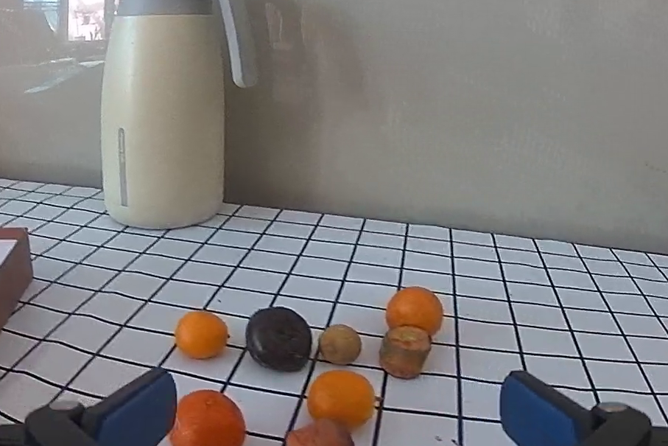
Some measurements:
To get to the small brown fruit at column 405, row 349, does the orange at column 208, row 422 need to travel up or down in the frame?
up
Is the 6 cm finger gap too small to fit the small brown fruit at column 405, row 349? Answer yes or no.
No.
Keeping the small brown fruit at column 405, row 349 where it is, which way must the orange at column 208, row 422 be moved to reach it, right or left?
right
